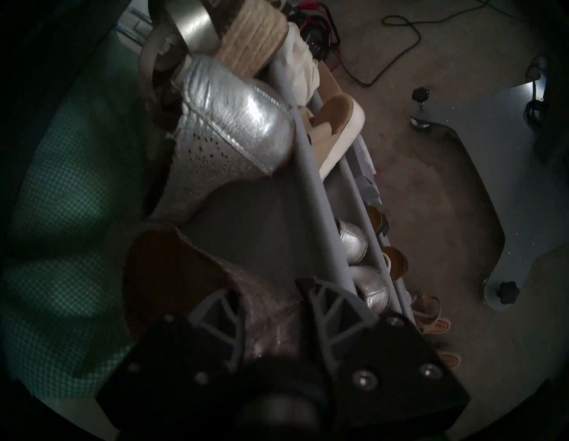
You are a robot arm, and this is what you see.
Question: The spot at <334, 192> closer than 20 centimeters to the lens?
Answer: no

